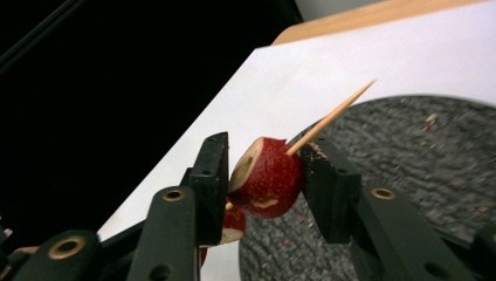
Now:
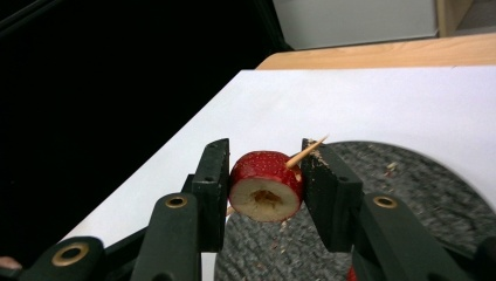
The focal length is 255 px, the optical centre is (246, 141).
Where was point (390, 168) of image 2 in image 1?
[429, 121]
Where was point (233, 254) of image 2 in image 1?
[257, 232]
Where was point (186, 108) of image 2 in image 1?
[206, 99]
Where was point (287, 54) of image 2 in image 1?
[301, 25]
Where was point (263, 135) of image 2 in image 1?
[282, 109]
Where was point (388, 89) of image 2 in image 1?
[420, 39]
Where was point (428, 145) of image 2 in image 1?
[476, 92]
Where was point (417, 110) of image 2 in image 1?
[457, 55]
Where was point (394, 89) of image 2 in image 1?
[427, 37]
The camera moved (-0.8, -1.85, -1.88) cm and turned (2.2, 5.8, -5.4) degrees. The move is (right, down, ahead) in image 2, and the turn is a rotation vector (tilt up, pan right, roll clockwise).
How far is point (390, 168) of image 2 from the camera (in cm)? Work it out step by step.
In image 1: (429, 121)
Lens distortion: small
Corrected for the turn = (429, 121) rotated by (-2.2, -5.8, 5.4) degrees = (393, 147)
Parallax in y = 147 − 168 = -21 px
Pixels from centre = 147 − 141 = 6 px
Depth = (focal length × move down − pixels from centre × move ahead) ÷ parallax = (255 × (-1.85) − 6 × (-1.88)) ÷ (-21) = (-471.75 − (-11.28)) ÷ (-21) = -460.47 ÷ (-21) = 21.9 cm
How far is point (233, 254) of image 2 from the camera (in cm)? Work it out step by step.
In image 1: (257, 232)
Lens distortion: small
Corrected for the turn = (257, 232) rotated by (-2.2, -5.8, 5.4) degrees = (222, 243)
Parallax in x = 222 − 233 = -11 px
Pixels from centre = 222 − 246 = -24 px
Depth = (focal length × move right − pixels from centre × move ahead) ÷ parallax = (255 × (-0.8) − (-24) × (-1.88)) ÷ (-11) = (-204 − 45.12) ÷ (-11) = -249.12 ÷ (-11) = 22.6 cm
